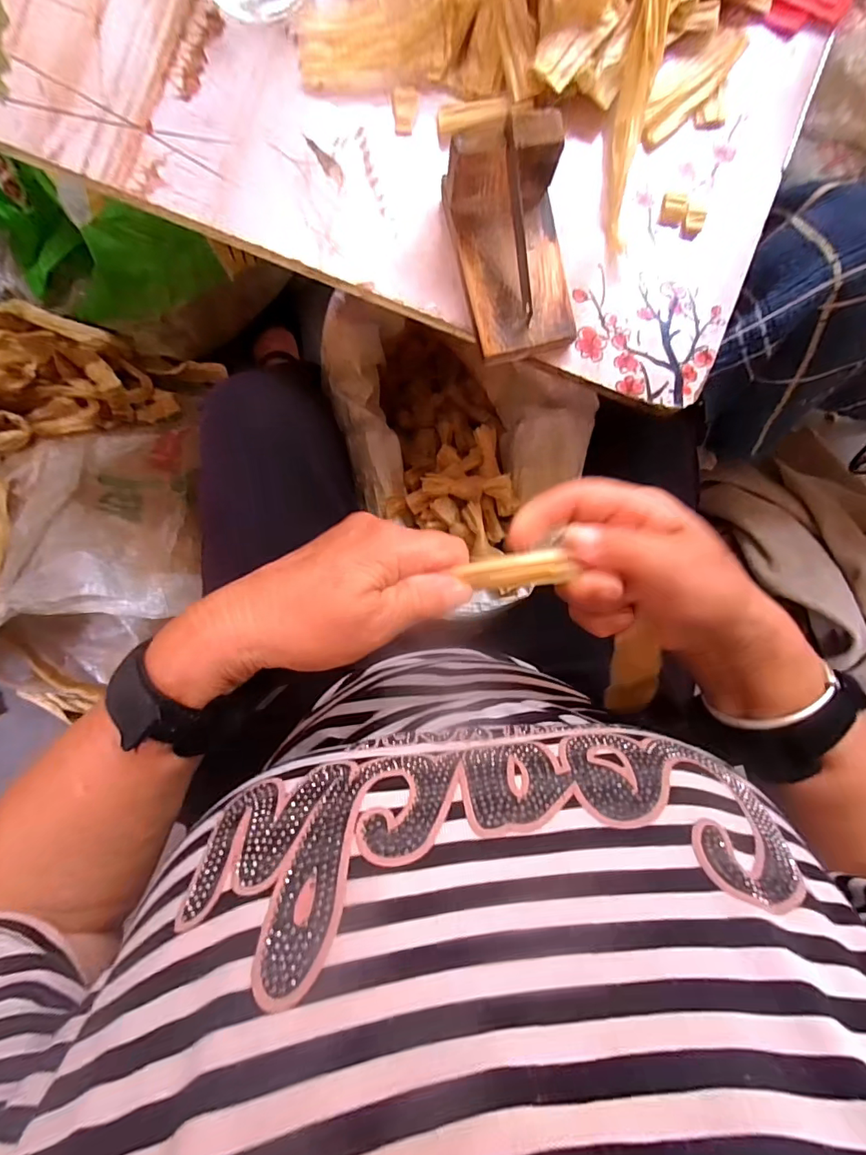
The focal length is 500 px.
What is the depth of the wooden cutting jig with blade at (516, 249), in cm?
29.1
